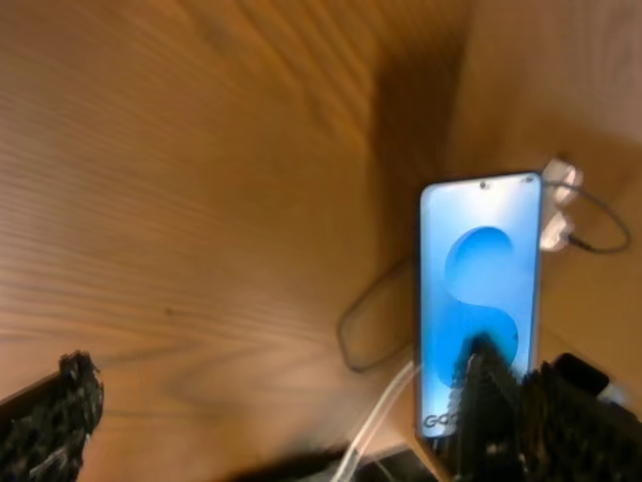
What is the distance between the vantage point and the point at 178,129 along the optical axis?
0.217 meters

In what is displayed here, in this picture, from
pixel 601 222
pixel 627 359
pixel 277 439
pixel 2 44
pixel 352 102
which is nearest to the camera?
pixel 2 44

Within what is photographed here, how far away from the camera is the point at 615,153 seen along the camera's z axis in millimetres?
725

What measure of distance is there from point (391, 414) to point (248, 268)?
1.849 feet

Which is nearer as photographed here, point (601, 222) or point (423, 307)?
point (423, 307)

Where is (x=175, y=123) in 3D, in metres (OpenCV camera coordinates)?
(-0.072, -0.058, 0.214)

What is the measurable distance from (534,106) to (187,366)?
41.1 cm

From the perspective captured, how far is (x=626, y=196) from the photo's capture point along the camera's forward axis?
88.5 cm

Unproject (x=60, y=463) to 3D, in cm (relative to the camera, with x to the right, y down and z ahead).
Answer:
(-5.1, 4.4, 8.4)

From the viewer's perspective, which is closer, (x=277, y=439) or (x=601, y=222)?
(x=277, y=439)

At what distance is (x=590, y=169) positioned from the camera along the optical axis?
27.10 inches

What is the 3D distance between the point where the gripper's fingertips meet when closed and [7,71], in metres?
0.164

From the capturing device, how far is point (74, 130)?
0.186m

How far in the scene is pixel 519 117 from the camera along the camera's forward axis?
439 millimetres

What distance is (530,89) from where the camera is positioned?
0.420 m

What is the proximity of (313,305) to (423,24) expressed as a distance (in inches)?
9.50

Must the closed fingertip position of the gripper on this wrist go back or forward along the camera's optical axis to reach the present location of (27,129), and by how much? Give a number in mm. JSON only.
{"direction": "forward", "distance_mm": 79}

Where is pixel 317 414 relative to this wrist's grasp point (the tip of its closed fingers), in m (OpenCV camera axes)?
(-0.002, 0.189, 0.463)

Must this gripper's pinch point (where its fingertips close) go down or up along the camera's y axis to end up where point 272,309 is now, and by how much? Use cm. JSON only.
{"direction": "down", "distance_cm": 2.3}

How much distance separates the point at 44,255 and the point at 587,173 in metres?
0.741

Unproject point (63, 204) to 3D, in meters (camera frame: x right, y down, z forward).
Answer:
(-0.122, -0.017, 0.201)

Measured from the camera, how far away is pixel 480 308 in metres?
0.249

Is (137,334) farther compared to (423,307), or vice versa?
(137,334)

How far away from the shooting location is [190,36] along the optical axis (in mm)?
195

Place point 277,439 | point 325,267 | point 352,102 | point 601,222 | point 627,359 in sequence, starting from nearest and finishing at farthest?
point 352,102, point 325,267, point 277,439, point 627,359, point 601,222

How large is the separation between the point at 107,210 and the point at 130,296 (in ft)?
0.209

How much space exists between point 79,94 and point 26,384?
17.5cm
